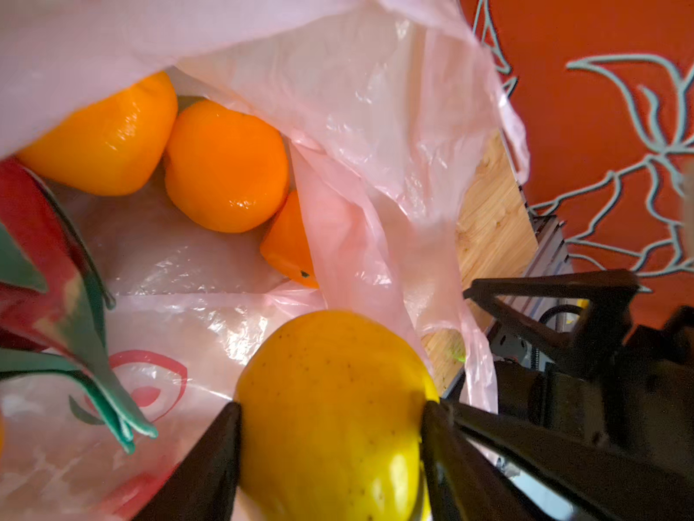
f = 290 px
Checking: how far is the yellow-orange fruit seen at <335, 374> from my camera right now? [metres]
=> 0.086 m
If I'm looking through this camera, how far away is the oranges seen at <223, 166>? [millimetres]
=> 153 mm
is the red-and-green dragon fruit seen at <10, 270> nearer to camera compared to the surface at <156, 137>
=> yes
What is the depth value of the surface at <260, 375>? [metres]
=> 0.090 m
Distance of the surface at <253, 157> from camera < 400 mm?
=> yes
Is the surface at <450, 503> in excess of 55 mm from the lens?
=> yes
